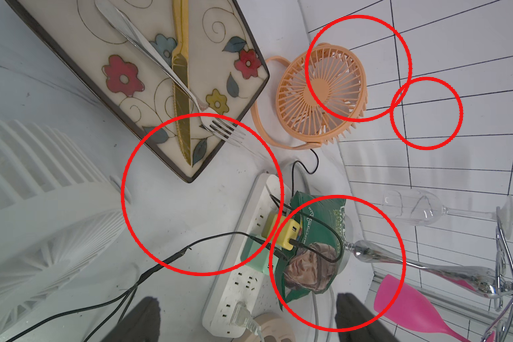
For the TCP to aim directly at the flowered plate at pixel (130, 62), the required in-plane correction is four inches to the left and three inches up.
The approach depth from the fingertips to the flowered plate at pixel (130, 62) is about seven inches.
